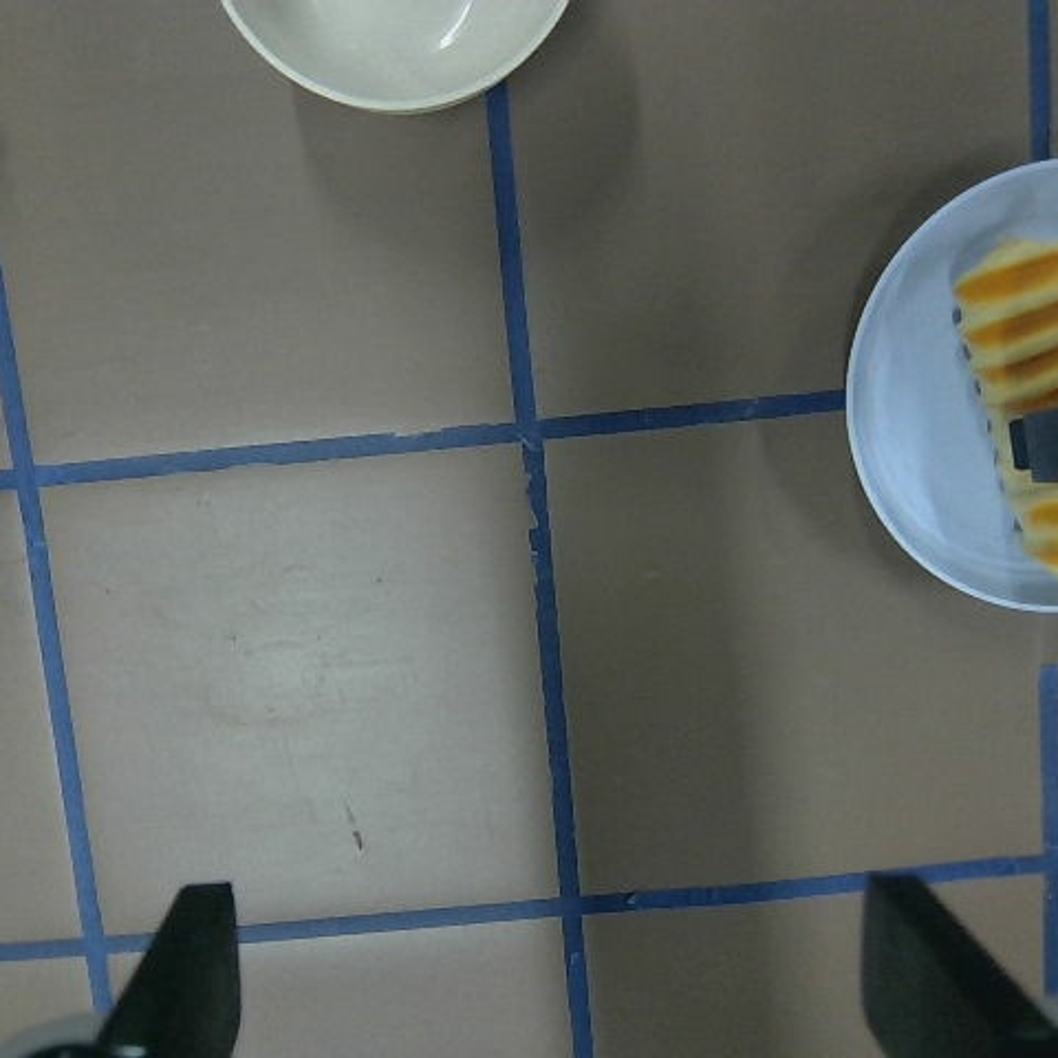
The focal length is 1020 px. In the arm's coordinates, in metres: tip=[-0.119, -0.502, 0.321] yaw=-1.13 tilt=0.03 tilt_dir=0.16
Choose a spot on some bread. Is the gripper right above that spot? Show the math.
Bread: pixel (1039, 314)
Spot straight below the gripper: (491, 591)
Offset right in the picture ≈ 0.233 m
Offset up in the picture ≈ 0.120 m
Picture right, in the arm's axes = (cos(yaw), sin(yaw)) = (cos(-1.13), sin(-1.13)) = (0.427, -0.904)
Picture up, in the arm's axes = (-sin(yaw), cos(yaw)) = (0.904, 0.427)
Move = offset right * picture right + offset up * picture up = 0.233 * (0.427, -0.904) + 0.120 * (0.904, 0.427) = (0.208, -0.159) m
Target = tip + move = (-0.119, -0.502) + (0.208, -0.159) = (0.089, -0.661) m
Length of the move = sqrt(0.208^2 + (-0.159)^2) = 0.262 m
Lined up (within 0.02 m)? 0.262 >= 0.02, so no
